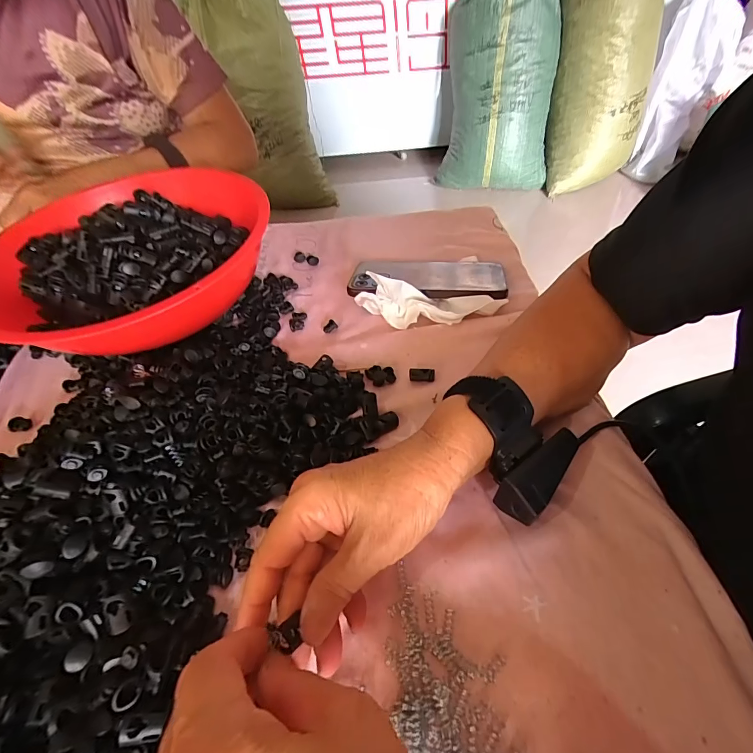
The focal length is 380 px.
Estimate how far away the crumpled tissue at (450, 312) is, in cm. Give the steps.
Edges: (368, 275), (506, 303)
Actual span across the view ≈ 13.4 cm
Apparent span = √((506 − 368)² + (303 − 275)²) = 141 px
Depth = focal length × actual span ÷ apparent span = 380 × 13.4 ÷ 141 = 36.1 cm
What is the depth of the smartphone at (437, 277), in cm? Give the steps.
Edges: (350, 278), (506, 280)
Actual span across the view ≈ 16.5 cm
Apparent span = √((506 − 350)² + (280 − 278)²) = 156 px
Depth = focal length × actual span ÷ apparent span = 380 × 16.5 ÷ 156 = 40.2 cm
